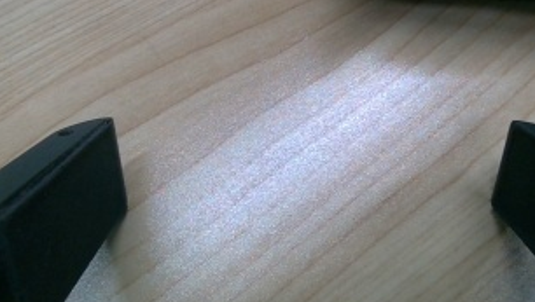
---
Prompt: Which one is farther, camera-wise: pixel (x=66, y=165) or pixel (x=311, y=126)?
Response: pixel (x=311, y=126)

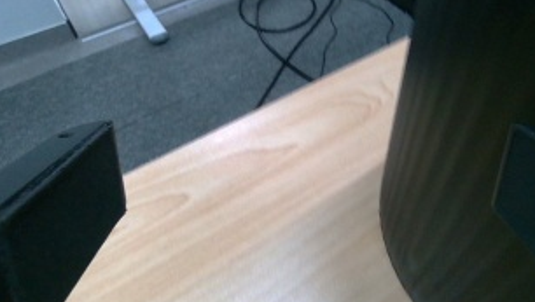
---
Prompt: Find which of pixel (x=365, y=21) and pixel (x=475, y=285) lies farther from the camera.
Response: pixel (x=365, y=21)

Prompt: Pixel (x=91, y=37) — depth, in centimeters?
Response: 143.8 centimeters

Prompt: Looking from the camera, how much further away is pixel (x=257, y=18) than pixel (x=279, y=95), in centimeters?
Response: 25.7 centimeters

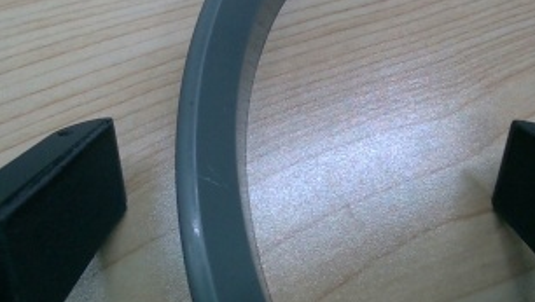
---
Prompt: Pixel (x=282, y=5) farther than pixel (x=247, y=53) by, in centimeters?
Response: 2.5 centimeters

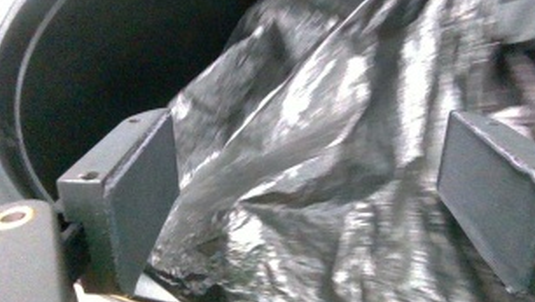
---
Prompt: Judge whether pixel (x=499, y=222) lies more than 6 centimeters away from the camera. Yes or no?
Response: yes

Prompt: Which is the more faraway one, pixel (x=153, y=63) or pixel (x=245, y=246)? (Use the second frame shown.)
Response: pixel (x=153, y=63)

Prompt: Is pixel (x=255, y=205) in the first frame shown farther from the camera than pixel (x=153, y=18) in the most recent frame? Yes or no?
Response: no

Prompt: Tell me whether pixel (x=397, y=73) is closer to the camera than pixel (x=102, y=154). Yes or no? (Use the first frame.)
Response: no

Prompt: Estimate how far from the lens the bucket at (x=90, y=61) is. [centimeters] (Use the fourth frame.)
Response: 21.9 centimeters

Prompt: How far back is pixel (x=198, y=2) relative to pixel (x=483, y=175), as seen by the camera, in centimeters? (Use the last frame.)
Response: 17.2 centimeters

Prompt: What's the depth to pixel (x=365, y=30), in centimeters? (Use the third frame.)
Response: 11.4 centimeters

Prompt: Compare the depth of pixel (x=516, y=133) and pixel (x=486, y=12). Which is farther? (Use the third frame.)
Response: pixel (x=486, y=12)

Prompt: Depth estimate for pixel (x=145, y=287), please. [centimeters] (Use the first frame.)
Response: 8.9 centimeters

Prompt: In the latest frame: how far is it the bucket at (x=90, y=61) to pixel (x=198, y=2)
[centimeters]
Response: 8.4 centimeters

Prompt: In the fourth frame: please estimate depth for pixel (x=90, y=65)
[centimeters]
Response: 21.9 centimeters

